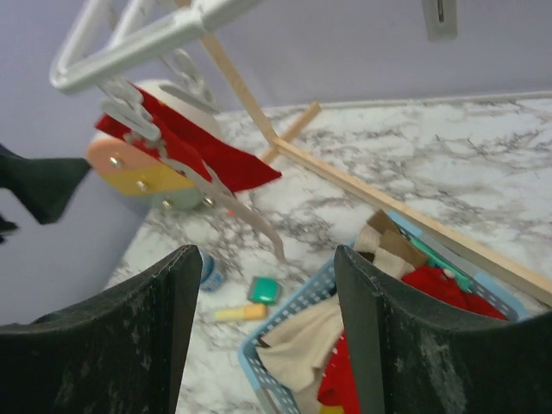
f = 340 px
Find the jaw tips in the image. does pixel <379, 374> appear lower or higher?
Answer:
Lower
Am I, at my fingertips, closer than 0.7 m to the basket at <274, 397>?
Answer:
Yes
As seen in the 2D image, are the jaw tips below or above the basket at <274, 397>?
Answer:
Above
